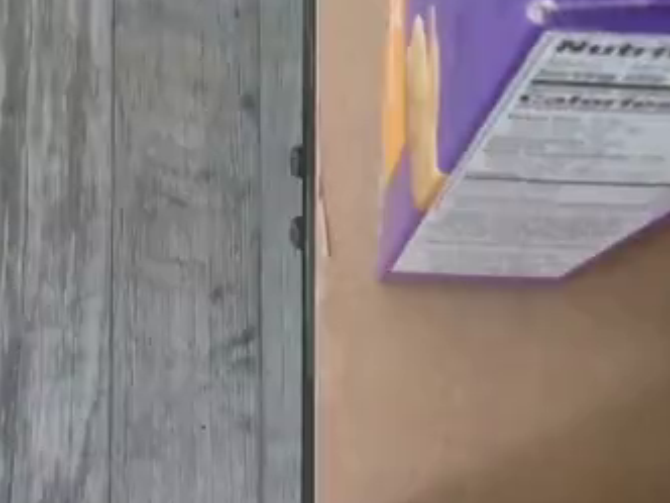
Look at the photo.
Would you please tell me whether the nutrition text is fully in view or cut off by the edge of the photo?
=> Cut off by the edge
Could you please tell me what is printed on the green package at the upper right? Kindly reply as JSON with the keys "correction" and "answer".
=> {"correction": "The package is purple, not green.", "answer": "A white panel of nutrition information"}
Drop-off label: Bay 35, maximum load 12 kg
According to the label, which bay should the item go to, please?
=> Bay 35
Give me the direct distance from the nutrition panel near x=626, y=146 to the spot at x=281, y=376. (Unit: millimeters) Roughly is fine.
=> The distance is about 224mm.
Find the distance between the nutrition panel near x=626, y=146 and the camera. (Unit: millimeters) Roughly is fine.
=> 169mm, roughly.
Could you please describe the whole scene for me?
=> The left side shows a grey, wood-grained plank surface, with a dark strip separating it from a plain brown surface on the right. Part of a purple package with a white nutrition panel is visible at the upper right. The picture is somewhat blurry.
